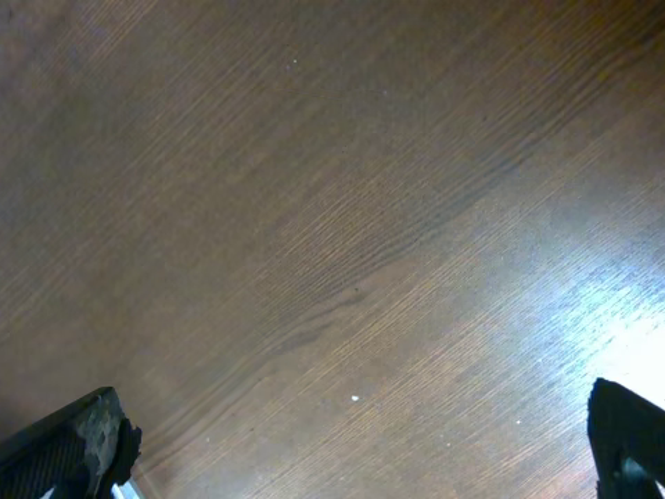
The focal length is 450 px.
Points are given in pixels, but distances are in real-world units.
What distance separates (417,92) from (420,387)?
0.230 meters

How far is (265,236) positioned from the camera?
0.355 metres

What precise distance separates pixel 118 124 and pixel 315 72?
0.159 meters

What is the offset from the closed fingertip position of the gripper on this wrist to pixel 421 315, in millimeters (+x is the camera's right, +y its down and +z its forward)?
(69, 17, 259)

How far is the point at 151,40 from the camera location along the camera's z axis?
0.343 m

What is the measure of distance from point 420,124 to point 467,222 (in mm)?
82

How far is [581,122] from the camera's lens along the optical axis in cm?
32.6

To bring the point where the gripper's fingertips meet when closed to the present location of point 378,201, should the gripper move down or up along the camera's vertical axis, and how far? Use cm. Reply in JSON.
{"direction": "up", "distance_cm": 7.1}

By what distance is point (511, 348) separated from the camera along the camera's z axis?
352mm

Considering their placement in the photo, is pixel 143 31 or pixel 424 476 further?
pixel 424 476

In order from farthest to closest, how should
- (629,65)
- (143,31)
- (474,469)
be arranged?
(474,469)
(143,31)
(629,65)

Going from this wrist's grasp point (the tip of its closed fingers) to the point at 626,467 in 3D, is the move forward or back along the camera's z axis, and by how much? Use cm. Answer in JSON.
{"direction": "back", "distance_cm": 1.9}

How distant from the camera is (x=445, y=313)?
13.87 inches

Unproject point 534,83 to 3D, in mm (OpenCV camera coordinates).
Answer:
(148, -122, 326)

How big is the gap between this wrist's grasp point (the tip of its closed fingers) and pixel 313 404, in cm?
29.1

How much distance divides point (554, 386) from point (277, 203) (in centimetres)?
26.2

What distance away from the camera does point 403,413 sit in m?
0.365

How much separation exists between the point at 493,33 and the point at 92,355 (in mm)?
407

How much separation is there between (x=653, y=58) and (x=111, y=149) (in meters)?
0.412

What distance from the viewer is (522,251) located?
0.342 metres

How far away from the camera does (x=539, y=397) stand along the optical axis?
35.5 cm

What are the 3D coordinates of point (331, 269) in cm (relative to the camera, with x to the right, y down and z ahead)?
(0.0, 1.6, 35.4)

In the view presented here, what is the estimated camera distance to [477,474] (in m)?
0.368

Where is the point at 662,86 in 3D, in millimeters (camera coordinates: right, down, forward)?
(240, -118, 319)

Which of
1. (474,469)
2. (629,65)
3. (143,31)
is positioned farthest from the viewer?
(474,469)
